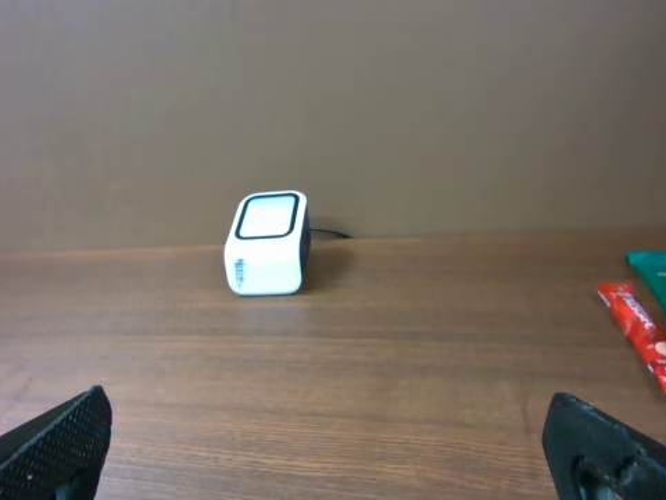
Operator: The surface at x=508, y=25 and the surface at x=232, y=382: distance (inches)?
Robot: Roughly 18.6 inches.
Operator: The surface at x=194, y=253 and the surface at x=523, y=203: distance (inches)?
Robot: Roughly 18.2 inches.
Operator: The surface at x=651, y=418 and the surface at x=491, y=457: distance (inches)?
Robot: Roughly 4.7 inches.
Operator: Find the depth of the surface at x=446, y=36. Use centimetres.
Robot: It's 51.0 centimetres away.
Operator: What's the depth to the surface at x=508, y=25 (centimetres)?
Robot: That's 49.5 centimetres.
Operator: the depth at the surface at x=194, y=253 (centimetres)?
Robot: It's 66.3 centimetres away.
